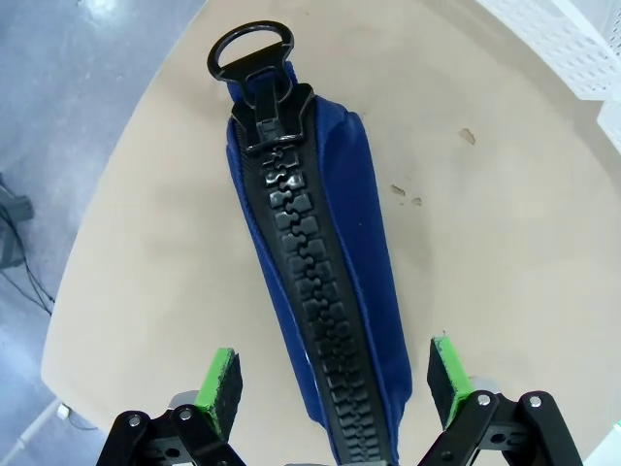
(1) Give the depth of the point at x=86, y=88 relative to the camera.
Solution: 1016 millimeters.
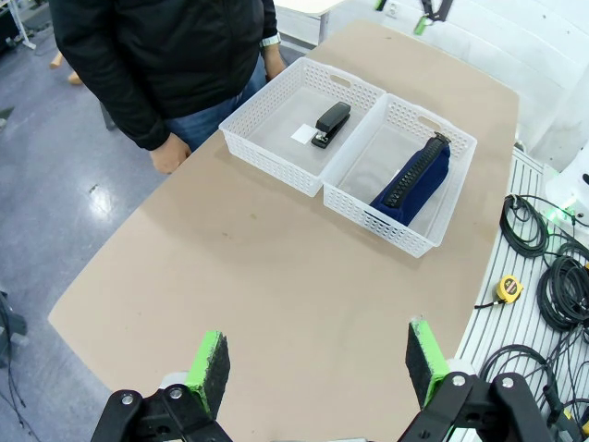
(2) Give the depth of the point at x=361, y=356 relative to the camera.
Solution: 460 millimeters.
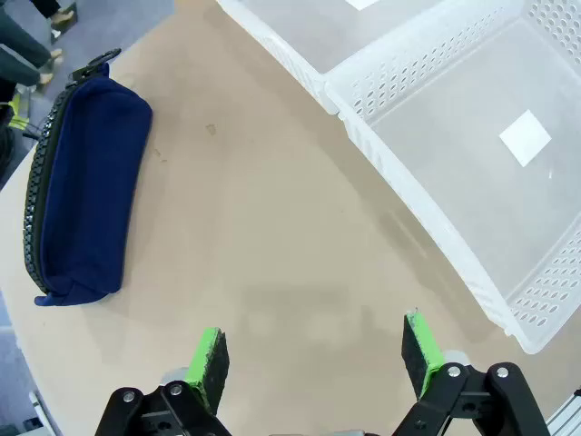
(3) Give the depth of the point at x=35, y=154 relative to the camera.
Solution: 210 millimeters.
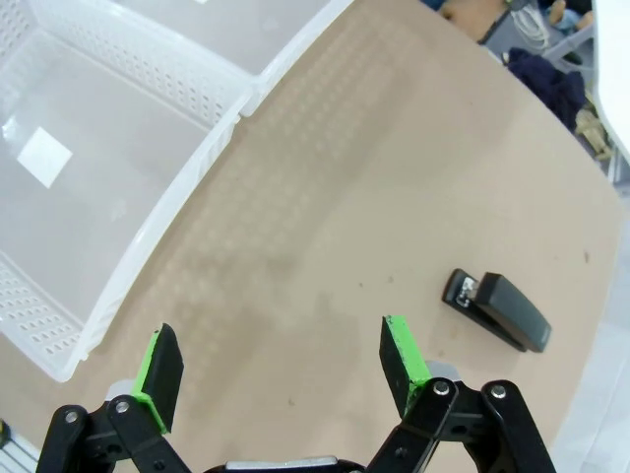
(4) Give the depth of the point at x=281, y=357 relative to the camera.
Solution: 260 millimeters.
